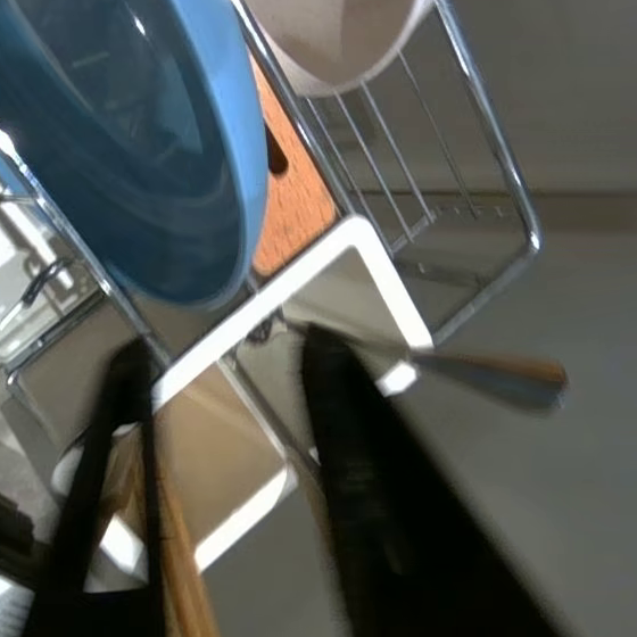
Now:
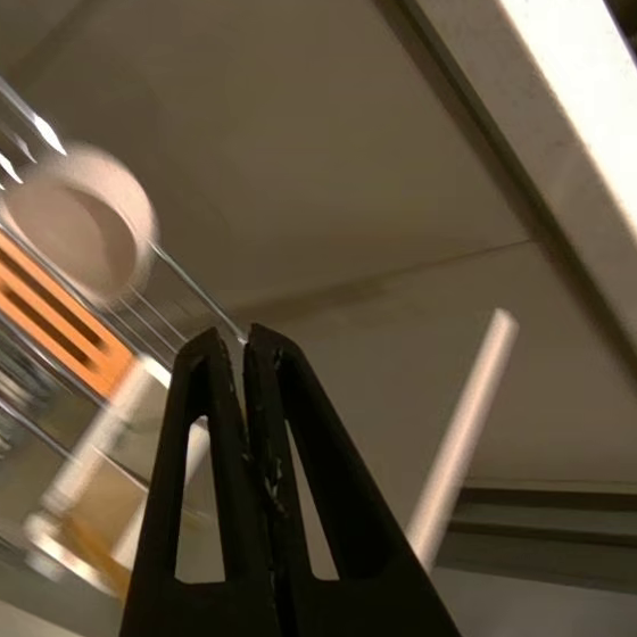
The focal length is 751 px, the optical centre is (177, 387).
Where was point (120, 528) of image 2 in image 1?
[204, 483]
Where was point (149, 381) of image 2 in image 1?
[330, 245]
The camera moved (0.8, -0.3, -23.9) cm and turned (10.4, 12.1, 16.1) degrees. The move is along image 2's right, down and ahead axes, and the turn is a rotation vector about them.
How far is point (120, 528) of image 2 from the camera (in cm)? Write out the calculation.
In image 1: (204, 483)
Lens distortion: small
With the camera's turn undone = (204, 483) rotated by (-10.4, -12.1, -16.1) degrees = (91, 638)
Disparity in y = 638 - 528 = 110 px
Pixels from centre = 638 - 387 = 251 px
Depth = (focal length × move down - pixels from centre × move ahead) / disparity = (751 × (-0.3) - 251 × (-23.9)) / 110 = (-225.3 - (-5998.9)) / 110 = 5773.6 / 110 = 52.5 cm
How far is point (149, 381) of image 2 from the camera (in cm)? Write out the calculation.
In image 1: (330, 245)
Lens distortion: small
With the camera's turn undone = (330, 245) rotated by (-10.4, -12.1, -16.1) degrees = (145, 369)
Disparity in y = 369 - 381 = -12 px
Pixels from centre = 369 - 387 = -18 px
Depth = (focal length × move down - pixels from centre × move ahead) / disparity = (751 × (-0.3) - (-18) × (-23.9)) / (-12) = (-225.3 - 430.2) / (-12) = -655.5 / (-12) = 54.6 cm
